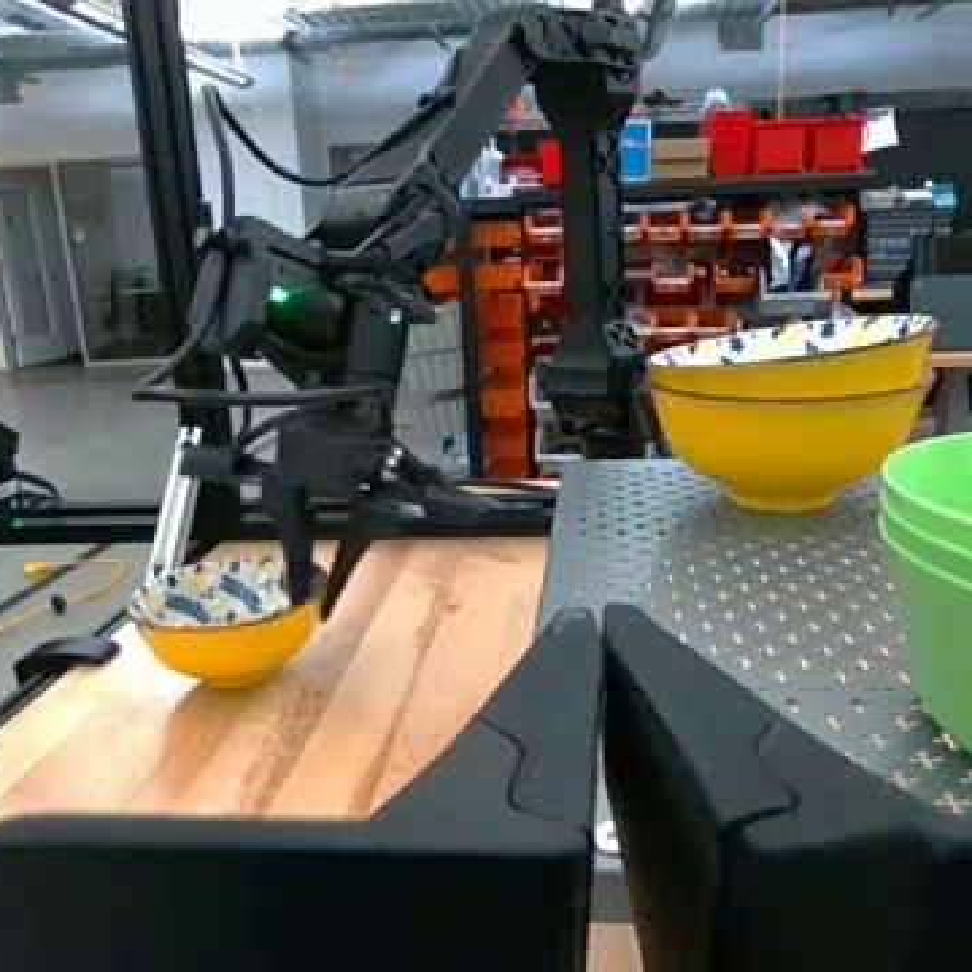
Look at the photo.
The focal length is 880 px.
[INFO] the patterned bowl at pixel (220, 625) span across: 0.104 m
